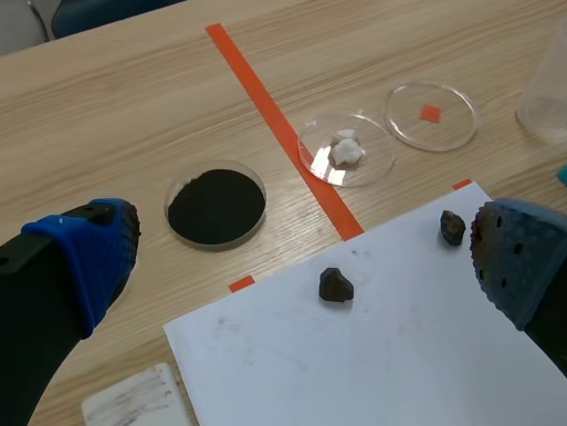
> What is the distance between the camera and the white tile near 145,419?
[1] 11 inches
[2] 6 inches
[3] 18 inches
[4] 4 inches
[1]
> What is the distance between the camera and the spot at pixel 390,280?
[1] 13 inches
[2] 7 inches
[1]
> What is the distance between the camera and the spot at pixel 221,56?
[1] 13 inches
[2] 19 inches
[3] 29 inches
[2]
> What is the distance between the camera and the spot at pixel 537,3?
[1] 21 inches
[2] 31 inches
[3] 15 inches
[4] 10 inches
[1]
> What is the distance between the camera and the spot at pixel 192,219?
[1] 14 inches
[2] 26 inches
[1]
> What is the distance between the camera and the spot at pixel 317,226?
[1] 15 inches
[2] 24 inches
[1]
